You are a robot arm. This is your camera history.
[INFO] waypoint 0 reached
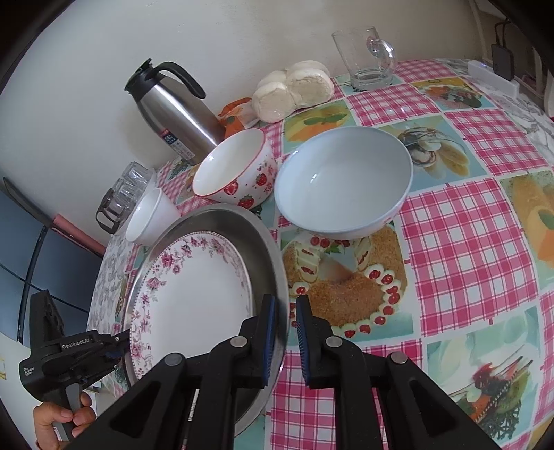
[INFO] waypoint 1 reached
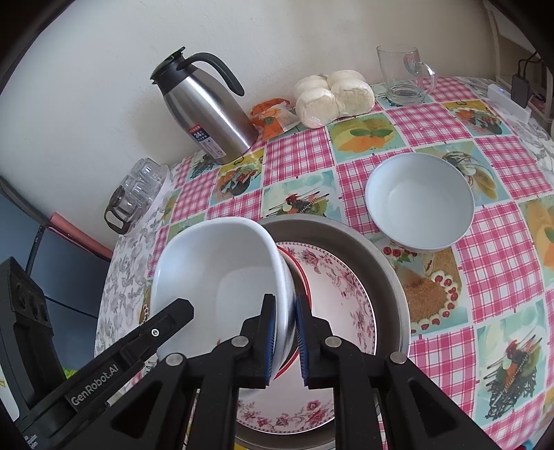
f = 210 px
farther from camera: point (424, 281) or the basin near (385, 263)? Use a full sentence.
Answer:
Of point (424, 281) and the basin near (385, 263), the one with the larger depth is point (424, 281).
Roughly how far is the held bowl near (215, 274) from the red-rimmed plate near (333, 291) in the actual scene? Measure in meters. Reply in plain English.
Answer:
Straight-line distance, the held bowl near (215, 274) to the red-rimmed plate near (333, 291): 0.104m.
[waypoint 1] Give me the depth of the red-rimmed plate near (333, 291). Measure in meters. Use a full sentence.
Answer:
Measured from the camera, the red-rimmed plate near (333, 291) is 0.181m away.
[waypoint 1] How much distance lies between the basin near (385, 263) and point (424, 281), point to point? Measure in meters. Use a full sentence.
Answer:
The basin near (385, 263) and point (424, 281) sit about 0.074m from each other.
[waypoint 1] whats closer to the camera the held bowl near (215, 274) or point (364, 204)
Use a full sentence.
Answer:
Comparing the held bowl near (215, 274) and point (364, 204), the smaller distance from the camera belongs to the held bowl near (215, 274).
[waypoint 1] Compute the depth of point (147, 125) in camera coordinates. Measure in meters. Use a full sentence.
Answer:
Along the camera's viewing axis, point (147, 125) is 0.526m out.
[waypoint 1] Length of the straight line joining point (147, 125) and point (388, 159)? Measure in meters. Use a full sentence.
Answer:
The direct distance between point (147, 125) and point (388, 159) works out to 0.664m.
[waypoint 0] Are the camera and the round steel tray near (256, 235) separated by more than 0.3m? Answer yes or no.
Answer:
no
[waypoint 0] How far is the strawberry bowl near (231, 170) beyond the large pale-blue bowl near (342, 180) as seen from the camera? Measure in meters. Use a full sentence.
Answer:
The depth offset of the strawberry bowl near (231, 170) relative to the large pale-blue bowl near (342, 180) is 0.118m.
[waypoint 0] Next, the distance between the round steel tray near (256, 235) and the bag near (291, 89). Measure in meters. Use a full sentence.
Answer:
Between the round steel tray near (256, 235) and the bag near (291, 89), the distance is 0.290m.
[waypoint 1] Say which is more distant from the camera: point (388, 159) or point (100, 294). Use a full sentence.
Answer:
Of point (388, 159) and point (100, 294), the more distant from the viewpoint is point (100, 294).
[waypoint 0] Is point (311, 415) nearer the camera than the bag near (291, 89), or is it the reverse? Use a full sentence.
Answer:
Comparing point (311, 415) with the bag near (291, 89), the nearer to the camera is point (311, 415).
